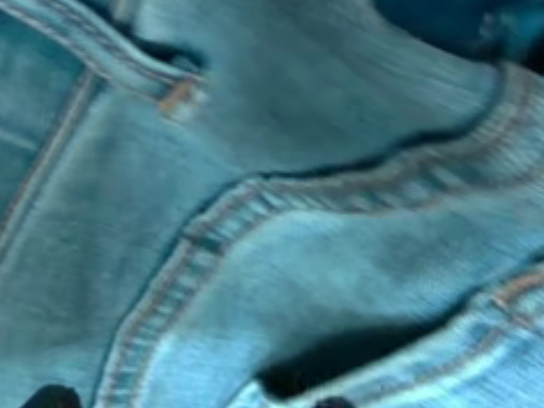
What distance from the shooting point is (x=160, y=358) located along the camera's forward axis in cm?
17.3

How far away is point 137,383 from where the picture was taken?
0.177 meters

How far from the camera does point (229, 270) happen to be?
0.161 meters

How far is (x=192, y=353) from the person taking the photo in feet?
0.570

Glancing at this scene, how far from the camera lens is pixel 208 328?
170 millimetres
